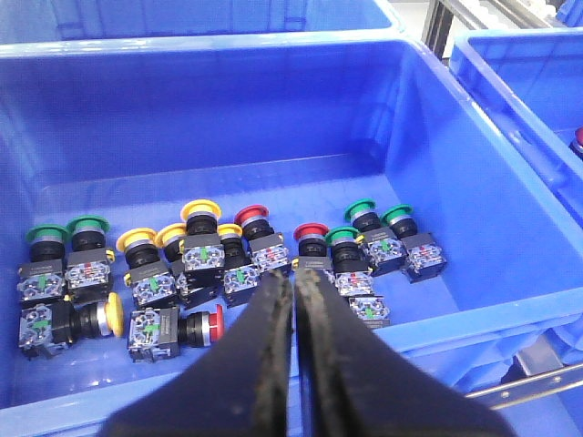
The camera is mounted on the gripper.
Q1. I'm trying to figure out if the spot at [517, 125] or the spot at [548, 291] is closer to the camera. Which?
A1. The spot at [548, 291].

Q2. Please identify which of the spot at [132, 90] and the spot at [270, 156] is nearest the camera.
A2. The spot at [132, 90].

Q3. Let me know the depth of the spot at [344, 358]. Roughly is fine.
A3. 0.07 m.

